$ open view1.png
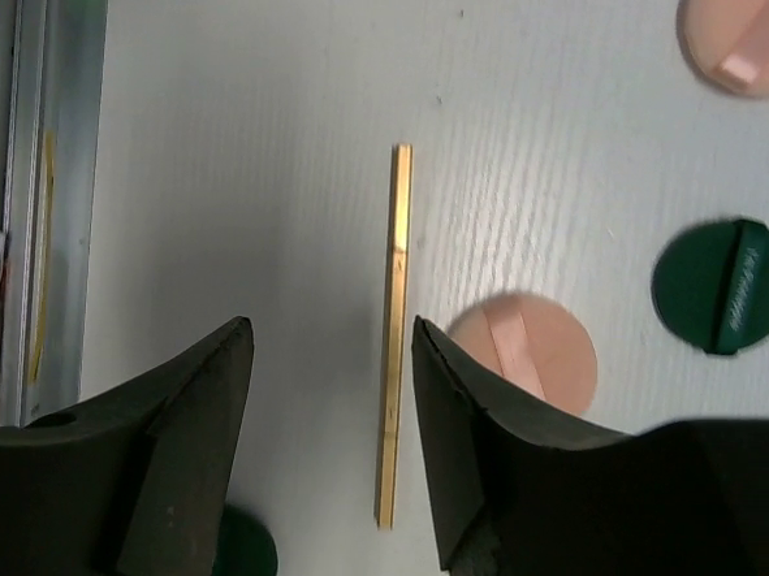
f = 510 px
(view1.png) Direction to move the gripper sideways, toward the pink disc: right.
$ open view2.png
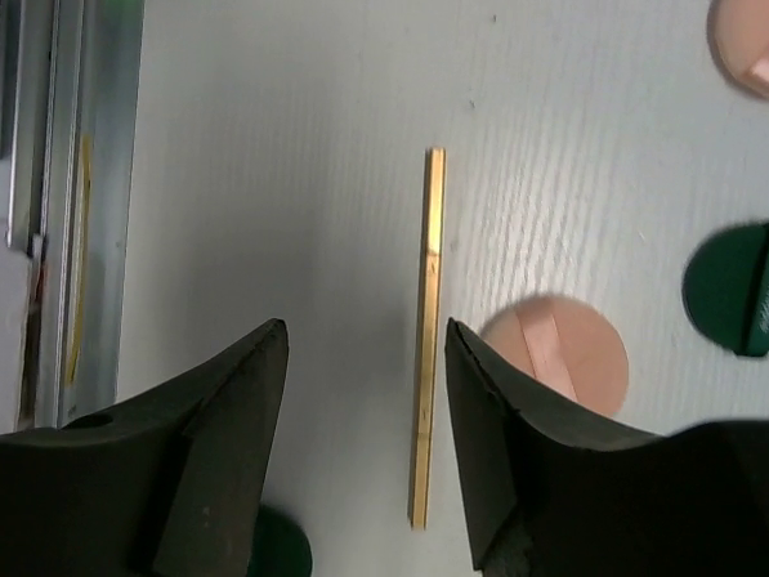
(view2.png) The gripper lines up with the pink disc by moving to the right.
